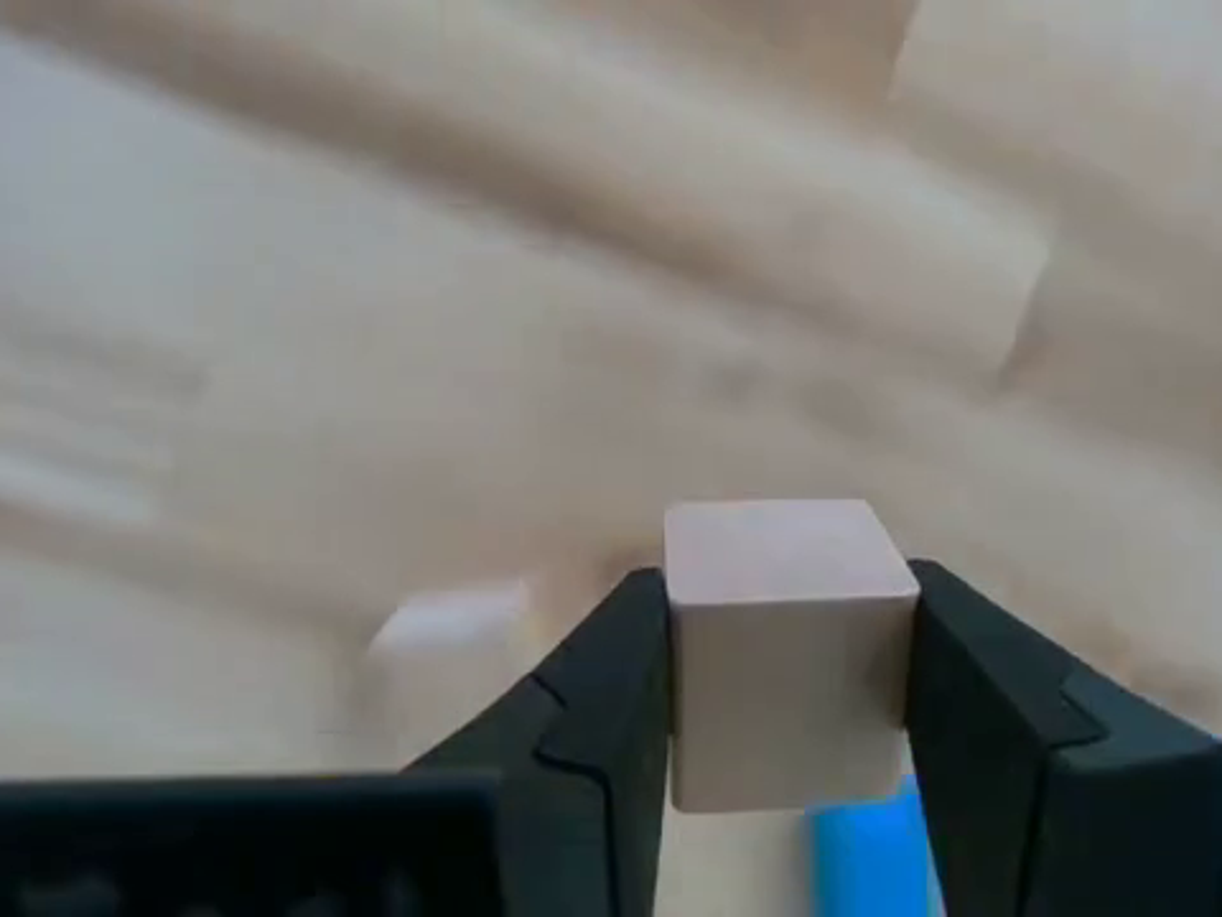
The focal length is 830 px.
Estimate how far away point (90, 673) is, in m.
0.176
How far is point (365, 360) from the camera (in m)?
0.176
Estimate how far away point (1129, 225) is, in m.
0.192
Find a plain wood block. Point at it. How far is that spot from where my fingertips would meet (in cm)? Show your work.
Where the fingertips would meet: pixel (775, 600), depth ~ 10.9 cm
Plain wood block: pixel (793, 589), depth ~ 9.0 cm
Forward = object depth - fingertip depth = 9.0 - 10.9 = -1.9 cm
Right of the fingertips ~ 0.0 cm
Down from the fingertips ~ -0.4 cm
Distance = sqrt(forward**2 + right**2 + down**2) = sqrt((-1.9)**2 + 0.0**2 + (-0.4)**2) = 1.9 cm
